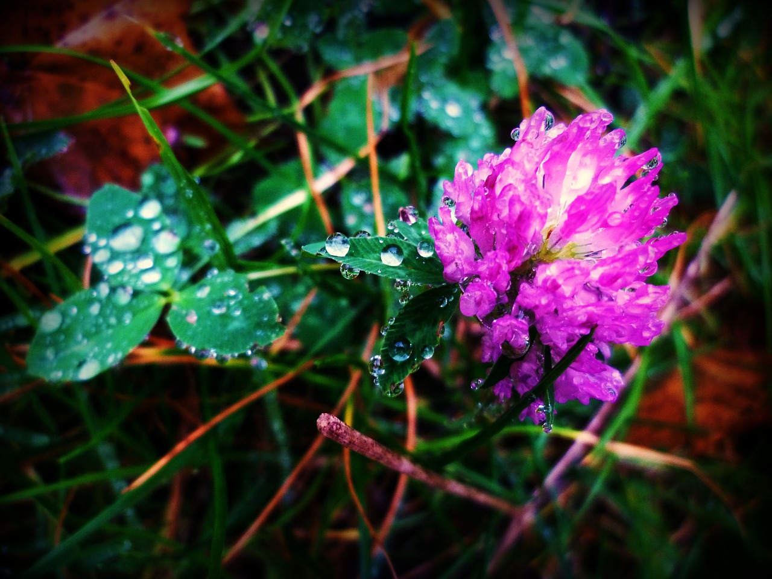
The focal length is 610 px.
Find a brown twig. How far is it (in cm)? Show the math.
Location: (301, 462)
Edges: (227, 564), (375, 325)
Size in pixels = √((375 - 227)² + (564 - 325)²) = 281 px
Real size ≈ 3.3 cm
Depth = focal length · real size / size in pixels = 610 · 3.3 / 281 = 7.2 cm
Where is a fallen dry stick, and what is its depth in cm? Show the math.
Location: (404, 464)
Edges: (316, 422), (518, 513)
Size in pixels = √((518 - 316)² + (513 - 422)²) = 222 px
Real size ≈ 2.1 cm
Depth = focal length · real size / size in pixels = 610 · 2.1 / 222 = 5.8 cm
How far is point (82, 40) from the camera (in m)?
0.074
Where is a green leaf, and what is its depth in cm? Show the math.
Location: (187, 192)
Edges: (112, 61), (229, 266)
Size in pixels = √((229 - 112)² + (266 - 61)²) = 236 px
Real size ≈ 2.4 cm
Depth = focal length · real size / size in pixels = 610 · 2.4 / 236 = 6.2 cm
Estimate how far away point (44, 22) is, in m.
0.074
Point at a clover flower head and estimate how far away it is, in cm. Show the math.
Location: (556, 251)
Edges: (543, 107), (550, 411)
Size in pixels = √((550 - 543)² + (411 - 107)²) = 304 px
Real size ≈ 2.4 cm
Depth = focal length · real size / size in pixels = 610 · 2.4 / 304 = 4.8 cm
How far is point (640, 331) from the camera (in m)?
0.048
